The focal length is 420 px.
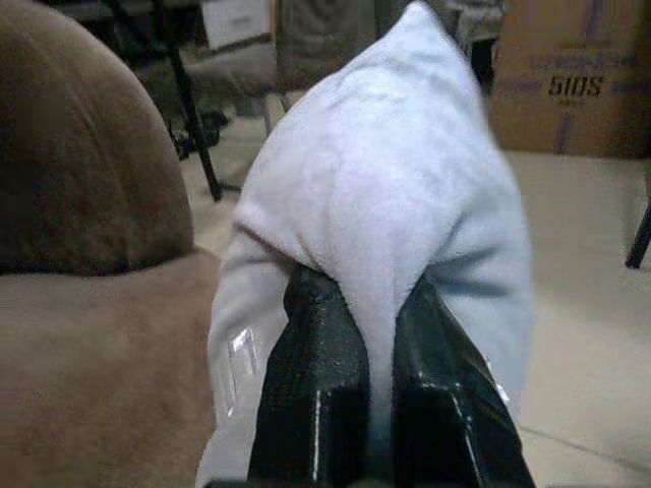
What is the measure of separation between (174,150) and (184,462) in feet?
1.030

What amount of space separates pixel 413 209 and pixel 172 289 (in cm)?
37.6

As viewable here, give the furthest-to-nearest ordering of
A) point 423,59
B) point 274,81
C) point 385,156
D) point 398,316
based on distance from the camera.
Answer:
point 274,81, point 423,59, point 385,156, point 398,316

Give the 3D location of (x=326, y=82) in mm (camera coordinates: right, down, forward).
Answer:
(-1, -63, 163)

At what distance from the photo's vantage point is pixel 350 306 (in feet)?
0.218

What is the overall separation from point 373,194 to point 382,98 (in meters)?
0.068

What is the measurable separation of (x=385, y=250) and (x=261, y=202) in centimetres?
6.1

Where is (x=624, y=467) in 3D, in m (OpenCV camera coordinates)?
(0.410, 0.310, 0.575)

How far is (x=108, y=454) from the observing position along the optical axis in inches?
10.13

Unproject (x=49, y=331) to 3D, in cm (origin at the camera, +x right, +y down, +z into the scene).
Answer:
(-23.4, 7.4, 34.8)

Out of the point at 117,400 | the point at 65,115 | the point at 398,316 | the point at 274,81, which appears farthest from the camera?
the point at 274,81

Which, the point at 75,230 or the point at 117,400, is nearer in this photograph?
the point at 117,400

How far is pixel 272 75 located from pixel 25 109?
0.801 meters

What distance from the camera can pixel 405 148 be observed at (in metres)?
0.095

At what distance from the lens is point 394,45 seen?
0.581 feet

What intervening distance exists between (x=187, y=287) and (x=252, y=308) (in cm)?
31.7

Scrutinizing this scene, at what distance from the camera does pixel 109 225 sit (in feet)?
1.355

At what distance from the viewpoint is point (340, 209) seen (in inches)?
2.97

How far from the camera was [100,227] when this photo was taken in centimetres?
41.3

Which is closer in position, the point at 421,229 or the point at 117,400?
the point at 421,229

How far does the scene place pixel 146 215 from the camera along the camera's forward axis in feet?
1.398

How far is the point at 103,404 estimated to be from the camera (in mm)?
285

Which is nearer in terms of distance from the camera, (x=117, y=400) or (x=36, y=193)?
(x=117, y=400)
